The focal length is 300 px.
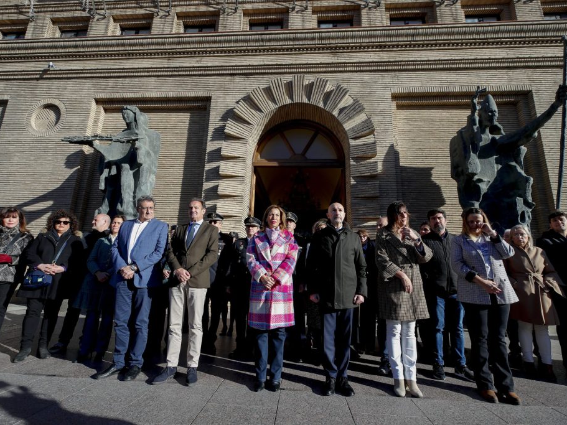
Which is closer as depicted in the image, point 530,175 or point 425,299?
point 425,299

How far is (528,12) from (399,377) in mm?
12557

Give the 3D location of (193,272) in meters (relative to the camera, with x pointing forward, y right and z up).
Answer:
(3.31, -0.98, -0.66)

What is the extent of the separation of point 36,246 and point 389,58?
30.9 ft

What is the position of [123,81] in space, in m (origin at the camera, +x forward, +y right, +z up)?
(9.44, -5.02, 4.12)

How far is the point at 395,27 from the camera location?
904cm

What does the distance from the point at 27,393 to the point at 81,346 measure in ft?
3.44

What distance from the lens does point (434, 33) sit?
897 centimetres

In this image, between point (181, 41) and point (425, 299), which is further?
point (181, 41)

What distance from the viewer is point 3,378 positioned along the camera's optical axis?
9.51 ft

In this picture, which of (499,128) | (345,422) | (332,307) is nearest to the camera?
(345,422)

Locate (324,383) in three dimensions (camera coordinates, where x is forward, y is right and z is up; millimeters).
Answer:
(3005, 401, -1680)

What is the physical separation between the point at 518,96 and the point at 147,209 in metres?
10.1

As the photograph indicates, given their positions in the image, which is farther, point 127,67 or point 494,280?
point 127,67

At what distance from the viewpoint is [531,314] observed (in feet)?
12.3

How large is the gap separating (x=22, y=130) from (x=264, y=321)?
34.6ft

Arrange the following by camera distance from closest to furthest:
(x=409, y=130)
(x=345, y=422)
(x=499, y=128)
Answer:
(x=345, y=422) < (x=499, y=128) < (x=409, y=130)

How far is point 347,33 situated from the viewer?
357 inches

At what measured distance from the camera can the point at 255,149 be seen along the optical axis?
29.8ft

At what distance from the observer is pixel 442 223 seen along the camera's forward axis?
13.2ft

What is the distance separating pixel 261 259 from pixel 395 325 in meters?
1.53

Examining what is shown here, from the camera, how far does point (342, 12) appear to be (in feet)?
34.6

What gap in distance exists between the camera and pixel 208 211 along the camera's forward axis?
798 centimetres
